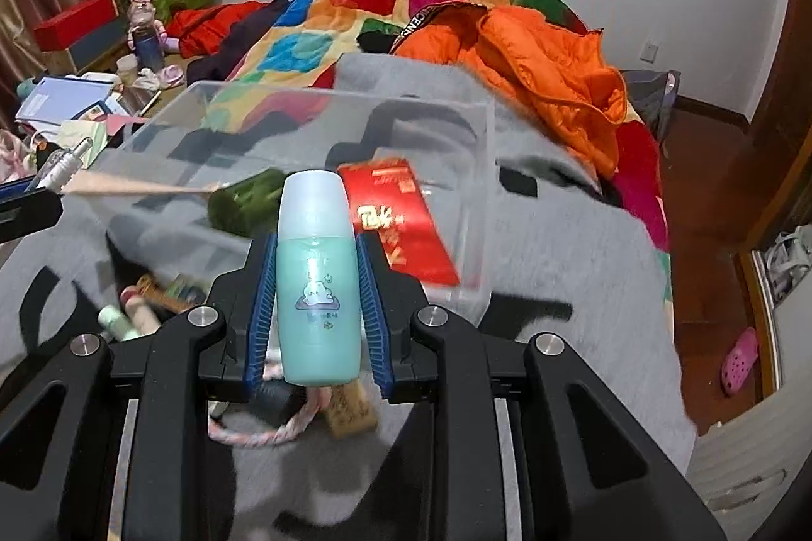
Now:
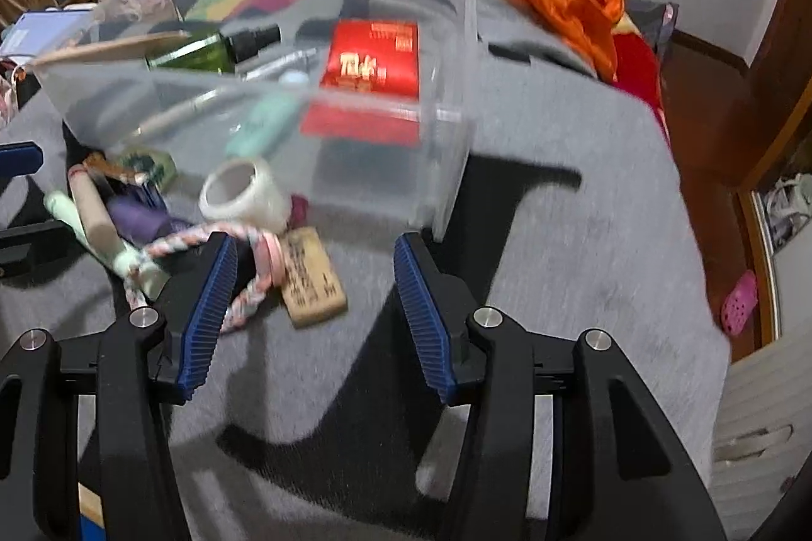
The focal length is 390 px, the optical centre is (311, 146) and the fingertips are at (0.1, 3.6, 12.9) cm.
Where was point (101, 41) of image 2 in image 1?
[137, 162]
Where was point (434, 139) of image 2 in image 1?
[457, 300]
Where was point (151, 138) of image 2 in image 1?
[197, 267]
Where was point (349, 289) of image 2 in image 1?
[378, 410]
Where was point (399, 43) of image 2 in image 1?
[403, 188]
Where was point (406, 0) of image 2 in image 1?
[427, 127]
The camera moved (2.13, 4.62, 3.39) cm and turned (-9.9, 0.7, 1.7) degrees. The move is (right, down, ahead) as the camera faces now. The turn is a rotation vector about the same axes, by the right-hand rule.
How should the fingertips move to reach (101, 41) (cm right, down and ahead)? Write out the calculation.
Same point in image 1: (137, 162)
Lens distortion: too large to triangulate
Depth by eye ~ 25.7 cm
Right of the camera ~ -15.9 cm
Down from the camera ~ -8.0 cm
From the fingertips = (right, down, depth) - fingertips = (-15.9, -8.0, 25.7) - (0.1, 3.6, 12.9) = (-16.0, -11.6, 12.8) cm
Between the fingers? no
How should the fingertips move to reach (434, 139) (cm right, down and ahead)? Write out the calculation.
Same point in image 1: (457, 300)
Lens distortion: too large to triangulate
Depth by eye ~ 12.9 cm
Right of the camera = (x - centre x) * depth / focal length = (434 - 311) * 12.9 / 390 = 4.1 cm
Down from the camera = (y - centre y) * depth / focal length = (139 - 146) * 12.9 / 390 = -0.2 cm
From the fingertips = (right, down, depth) - fingertips = (4.1, -0.2, 12.9) - (0.1, 3.6, 12.9) = (4.0, -3.8, 0.0) cm
Between the fingers? no
